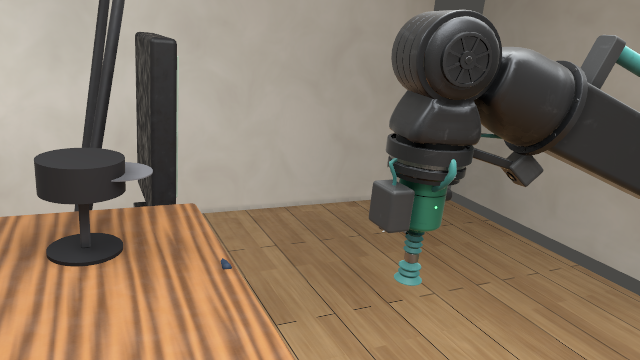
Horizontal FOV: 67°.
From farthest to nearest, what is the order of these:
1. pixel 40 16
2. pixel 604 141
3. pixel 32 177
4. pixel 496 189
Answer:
pixel 496 189
pixel 32 177
pixel 40 16
pixel 604 141

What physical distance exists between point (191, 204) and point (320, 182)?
2431 mm

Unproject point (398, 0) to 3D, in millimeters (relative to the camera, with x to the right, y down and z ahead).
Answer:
(625, -1430, 3828)

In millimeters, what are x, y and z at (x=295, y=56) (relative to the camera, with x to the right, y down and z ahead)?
(-183, -922, 3588)

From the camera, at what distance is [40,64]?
113.74 inches

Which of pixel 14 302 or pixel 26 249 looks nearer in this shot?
pixel 14 302

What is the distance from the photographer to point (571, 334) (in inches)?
99.39

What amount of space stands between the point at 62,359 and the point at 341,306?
1.848 meters

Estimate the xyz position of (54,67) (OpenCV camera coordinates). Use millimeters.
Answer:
(-1616, -685, 2926)

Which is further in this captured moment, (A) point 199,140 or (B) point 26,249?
(A) point 199,140

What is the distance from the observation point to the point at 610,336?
2541mm

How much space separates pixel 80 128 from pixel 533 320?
9.701 feet

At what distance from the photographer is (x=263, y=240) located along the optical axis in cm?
327.9

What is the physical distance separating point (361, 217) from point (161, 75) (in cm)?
247.0

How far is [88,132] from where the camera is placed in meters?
2.251

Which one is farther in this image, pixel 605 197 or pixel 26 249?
pixel 605 197

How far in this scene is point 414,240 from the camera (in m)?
0.410

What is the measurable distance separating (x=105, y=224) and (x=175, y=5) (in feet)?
7.031

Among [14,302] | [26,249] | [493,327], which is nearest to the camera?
[14,302]

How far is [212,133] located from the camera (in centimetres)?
348.6

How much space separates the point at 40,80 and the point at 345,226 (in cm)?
224.3

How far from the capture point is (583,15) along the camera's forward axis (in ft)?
11.439

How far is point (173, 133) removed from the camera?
5.702 feet
